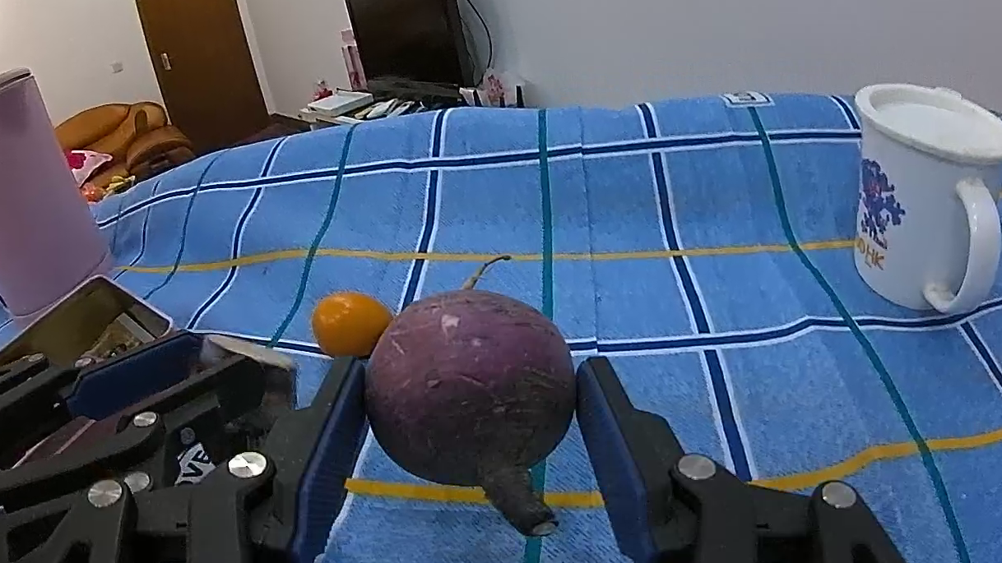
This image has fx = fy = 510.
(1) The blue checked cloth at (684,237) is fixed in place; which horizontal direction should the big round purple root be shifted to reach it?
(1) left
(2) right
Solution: 2
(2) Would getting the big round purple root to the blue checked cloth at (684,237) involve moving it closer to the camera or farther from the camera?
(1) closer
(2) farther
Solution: 2
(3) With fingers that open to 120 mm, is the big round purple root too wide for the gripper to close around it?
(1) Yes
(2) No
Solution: 2
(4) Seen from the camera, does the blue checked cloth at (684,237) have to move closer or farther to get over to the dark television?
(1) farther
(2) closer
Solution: 1
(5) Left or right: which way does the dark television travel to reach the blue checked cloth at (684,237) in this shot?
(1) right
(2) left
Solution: 1
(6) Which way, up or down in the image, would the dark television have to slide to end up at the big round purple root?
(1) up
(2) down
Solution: 2
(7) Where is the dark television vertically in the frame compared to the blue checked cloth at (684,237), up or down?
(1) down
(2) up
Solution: 2
